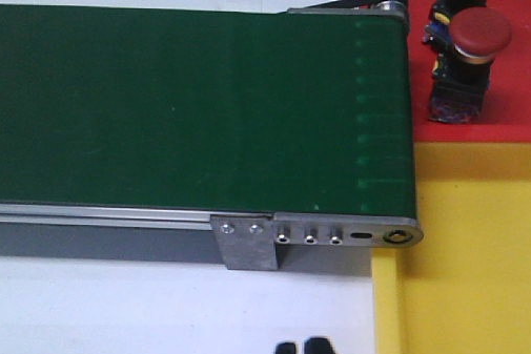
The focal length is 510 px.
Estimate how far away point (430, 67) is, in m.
0.41
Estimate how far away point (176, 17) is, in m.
0.34
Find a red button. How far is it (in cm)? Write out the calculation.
Pixel: (481, 32)
Endpoints: (449, 32), (510, 32)
Size in the image = 510 − 449 = 61 px
Real size ≈ 3.6 cm
Distance from the camera = focal length × real size / size in the image = 510 × 3.6 / 61 = 30.1 cm
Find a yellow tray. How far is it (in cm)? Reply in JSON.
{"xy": [508, 314], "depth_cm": 32.1}
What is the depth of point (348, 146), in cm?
29.8
